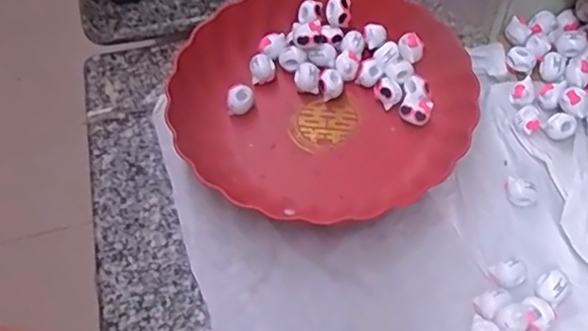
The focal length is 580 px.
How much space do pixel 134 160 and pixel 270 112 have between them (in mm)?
121

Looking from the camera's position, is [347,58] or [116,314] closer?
[116,314]

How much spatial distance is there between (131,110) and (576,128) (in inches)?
15.21

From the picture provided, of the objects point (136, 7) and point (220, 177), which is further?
point (136, 7)

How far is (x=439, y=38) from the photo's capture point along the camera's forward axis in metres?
0.508

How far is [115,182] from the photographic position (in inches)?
19.52

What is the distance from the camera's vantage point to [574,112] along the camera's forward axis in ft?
1.489

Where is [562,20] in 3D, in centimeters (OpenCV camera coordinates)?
(25.0, -13.5, 51.3)

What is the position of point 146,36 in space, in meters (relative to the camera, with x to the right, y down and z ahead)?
(-0.141, -0.125, 0.589)

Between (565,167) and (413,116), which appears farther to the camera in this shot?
(413,116)

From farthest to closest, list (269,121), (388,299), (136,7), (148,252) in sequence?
1. (136,7)
2. (269,121)
3. (148,252)
4. (388,299)

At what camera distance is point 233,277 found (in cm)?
43.8

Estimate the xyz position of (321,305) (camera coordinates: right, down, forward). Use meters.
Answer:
(0.021, 0.102, 0.417)

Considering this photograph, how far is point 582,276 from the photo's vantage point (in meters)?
0.407

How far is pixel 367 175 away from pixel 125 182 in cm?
19.8

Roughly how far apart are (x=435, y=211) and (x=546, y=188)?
0.091 meters

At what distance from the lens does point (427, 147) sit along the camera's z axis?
0.483 m

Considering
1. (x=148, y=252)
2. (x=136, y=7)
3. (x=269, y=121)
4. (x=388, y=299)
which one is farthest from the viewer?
(x=136, y=7)

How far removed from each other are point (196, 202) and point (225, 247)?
5.2 centimetres

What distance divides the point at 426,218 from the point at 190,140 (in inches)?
7.82

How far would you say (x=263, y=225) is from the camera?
0.464 metres

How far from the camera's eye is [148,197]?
0.486 meters

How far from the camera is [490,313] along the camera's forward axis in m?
0.390
